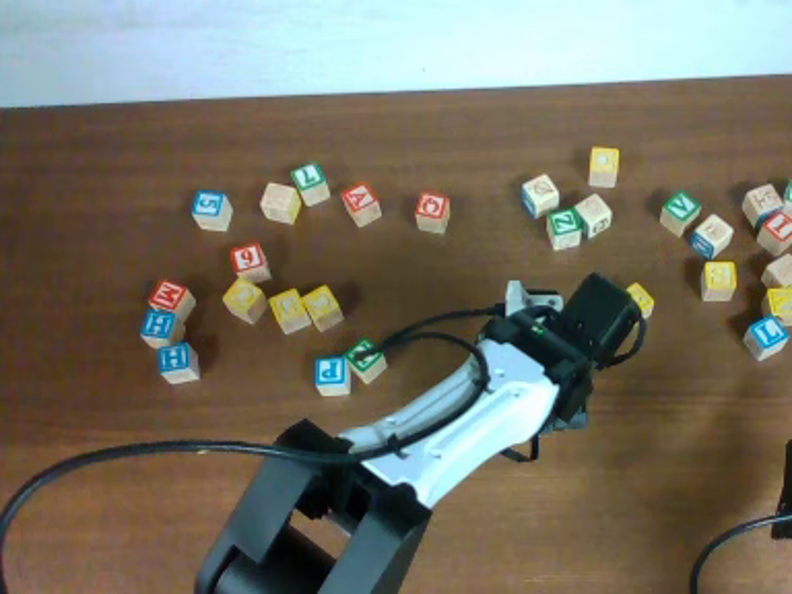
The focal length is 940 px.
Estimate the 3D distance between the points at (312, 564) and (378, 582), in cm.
5.4
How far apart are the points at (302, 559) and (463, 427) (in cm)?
11.9
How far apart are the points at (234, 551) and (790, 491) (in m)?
0.425
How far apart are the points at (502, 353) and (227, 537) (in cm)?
21.8
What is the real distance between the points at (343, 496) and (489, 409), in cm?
11.0
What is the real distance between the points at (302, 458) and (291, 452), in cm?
0.7
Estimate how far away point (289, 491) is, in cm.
49.4
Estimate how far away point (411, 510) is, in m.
0.487
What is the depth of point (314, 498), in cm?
53.5
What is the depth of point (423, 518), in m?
0.485
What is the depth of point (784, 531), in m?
0.729
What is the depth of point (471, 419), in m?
0.569
